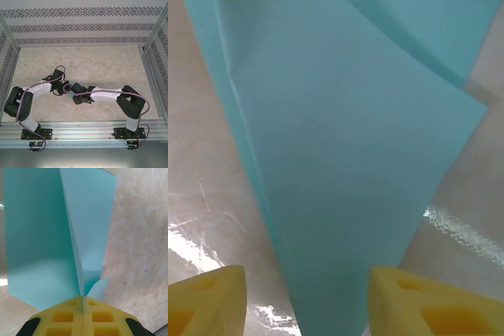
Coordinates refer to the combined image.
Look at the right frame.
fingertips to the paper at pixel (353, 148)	0.042 meters
